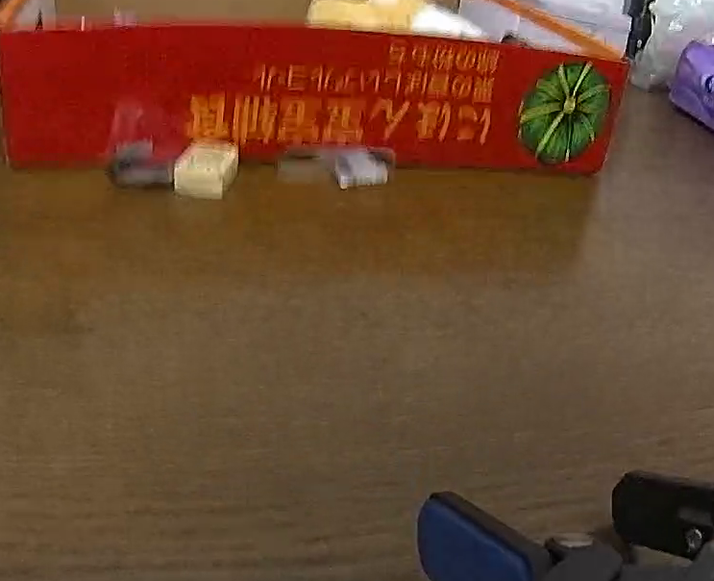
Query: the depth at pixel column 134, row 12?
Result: The depth is 49.0 centimetres.
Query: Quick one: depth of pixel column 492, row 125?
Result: Estimated at 37.0 centimetres.
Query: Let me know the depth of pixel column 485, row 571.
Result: Close to 11.4 centimetres.
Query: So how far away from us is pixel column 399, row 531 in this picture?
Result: Roughly 17.4 centimetres.
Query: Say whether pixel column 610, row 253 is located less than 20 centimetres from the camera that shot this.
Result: nope
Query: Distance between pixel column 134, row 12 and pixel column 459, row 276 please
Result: They're about 35.1 centimetres apart.
